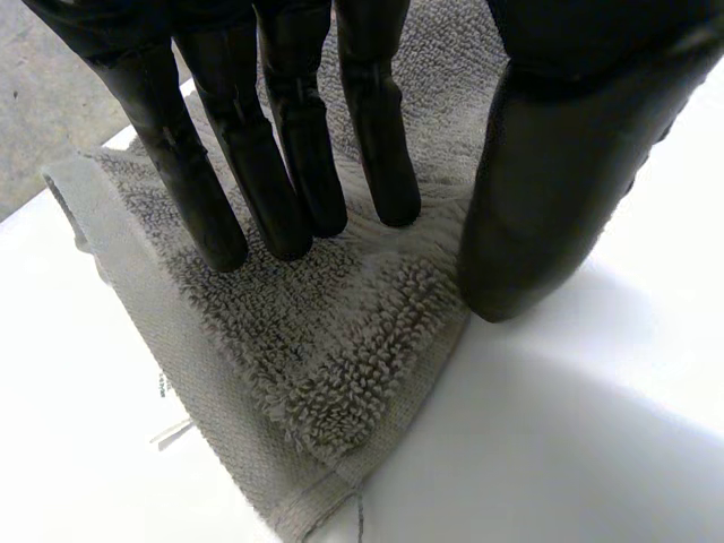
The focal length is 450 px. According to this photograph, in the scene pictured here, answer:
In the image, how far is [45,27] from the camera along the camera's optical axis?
545mm

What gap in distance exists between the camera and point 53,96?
1.862 feet

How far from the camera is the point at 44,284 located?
0.912ft

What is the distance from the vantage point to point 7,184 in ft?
1.849

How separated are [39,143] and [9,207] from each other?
0.301 feet

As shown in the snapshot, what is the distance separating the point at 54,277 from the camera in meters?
0.280

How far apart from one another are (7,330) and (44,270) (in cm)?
6.3

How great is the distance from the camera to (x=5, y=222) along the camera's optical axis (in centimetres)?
55.3

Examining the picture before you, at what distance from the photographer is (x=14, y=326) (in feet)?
0.815

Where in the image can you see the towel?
[339,341]

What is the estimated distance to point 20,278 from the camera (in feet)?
1.006

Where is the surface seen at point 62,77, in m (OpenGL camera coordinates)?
(-0.388, 0.256, -0.568)

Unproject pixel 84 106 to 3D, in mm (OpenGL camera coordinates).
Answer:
(-374, 226, -590)

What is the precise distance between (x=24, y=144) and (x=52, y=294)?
1.412 ft
